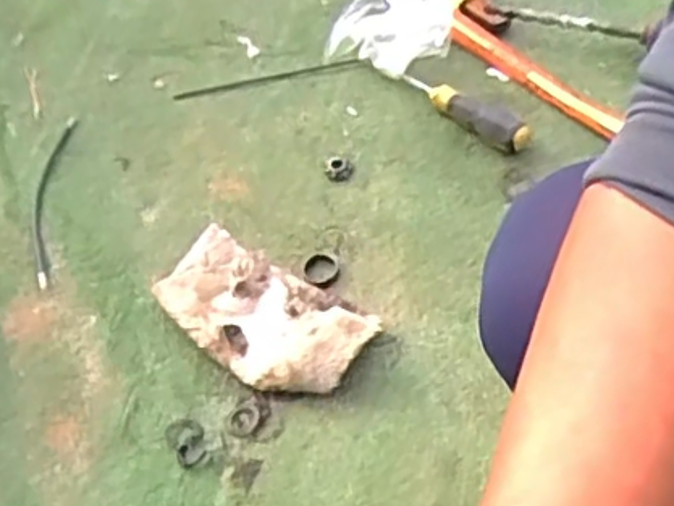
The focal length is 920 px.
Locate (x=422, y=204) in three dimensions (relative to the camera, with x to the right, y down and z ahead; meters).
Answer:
(0.078, -0.044, 0.832)

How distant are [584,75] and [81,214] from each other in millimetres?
502

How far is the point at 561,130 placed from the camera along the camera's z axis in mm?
857

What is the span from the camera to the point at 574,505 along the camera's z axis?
25.9cm

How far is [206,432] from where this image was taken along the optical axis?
713 mm

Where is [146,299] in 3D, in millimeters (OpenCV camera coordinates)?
(-163, 40, 798)

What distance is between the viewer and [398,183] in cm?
84.8

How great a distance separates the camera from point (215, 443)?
70.6 centimetres

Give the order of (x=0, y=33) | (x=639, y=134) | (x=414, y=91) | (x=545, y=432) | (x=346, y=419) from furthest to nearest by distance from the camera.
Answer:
(x=0, y=33)
(x=414, y=91)
(x=346, y=419)
(x=639, y=134)
(x=545, y=432)

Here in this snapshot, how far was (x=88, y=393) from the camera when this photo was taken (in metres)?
0.74

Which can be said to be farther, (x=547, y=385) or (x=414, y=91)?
(x=414, y=91)

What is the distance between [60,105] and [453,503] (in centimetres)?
57.5

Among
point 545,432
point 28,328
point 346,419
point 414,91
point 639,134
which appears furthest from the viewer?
point 414,91

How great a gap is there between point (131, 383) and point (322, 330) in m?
0.17

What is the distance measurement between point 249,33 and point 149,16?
4.88 inches

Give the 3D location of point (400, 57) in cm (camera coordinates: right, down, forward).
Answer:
(6.3, -19.4, 91.7)

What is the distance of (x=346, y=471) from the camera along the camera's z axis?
0.67 metres

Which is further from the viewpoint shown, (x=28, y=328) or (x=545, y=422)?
(x=28, y=328)

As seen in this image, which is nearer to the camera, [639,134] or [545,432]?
[545,432]

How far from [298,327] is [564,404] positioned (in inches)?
18.49

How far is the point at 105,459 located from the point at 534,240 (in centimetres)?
42.5

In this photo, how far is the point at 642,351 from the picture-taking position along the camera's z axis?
275mm

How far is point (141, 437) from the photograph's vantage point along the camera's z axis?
0.71 metres
